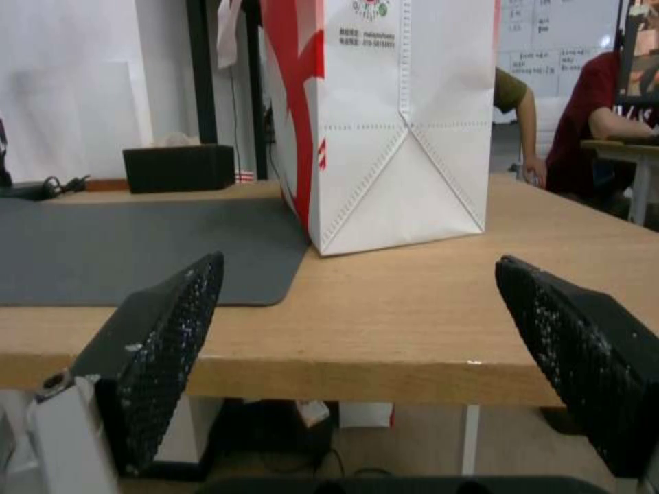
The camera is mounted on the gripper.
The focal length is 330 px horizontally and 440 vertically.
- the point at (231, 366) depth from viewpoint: 0.195 m
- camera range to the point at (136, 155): 0.763 m
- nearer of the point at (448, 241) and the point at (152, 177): the point at (448, 241)
